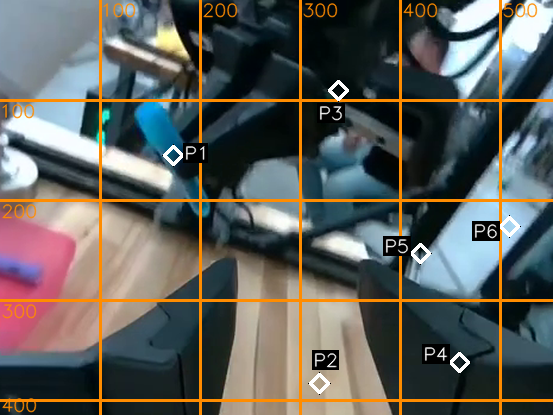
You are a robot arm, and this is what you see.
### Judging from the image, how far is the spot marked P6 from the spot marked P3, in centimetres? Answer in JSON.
{"estimate_cm": 440.6}

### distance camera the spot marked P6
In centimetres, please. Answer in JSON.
{"estimate_cm": 392.8}

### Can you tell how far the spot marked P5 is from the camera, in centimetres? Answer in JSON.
{"estimate_cm": 65.0}

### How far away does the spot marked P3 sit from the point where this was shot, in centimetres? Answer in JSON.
{"estimate_cm": 19.8}

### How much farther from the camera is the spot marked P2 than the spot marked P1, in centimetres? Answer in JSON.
{"estimate_cm": 29.8}

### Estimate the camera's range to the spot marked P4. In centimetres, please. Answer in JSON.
{"estimate_cm": 6.2}

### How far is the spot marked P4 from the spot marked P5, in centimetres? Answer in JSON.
{"estimate_cm": 62.7}

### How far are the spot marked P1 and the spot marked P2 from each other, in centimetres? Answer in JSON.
{"estimate_cm": 40.0}

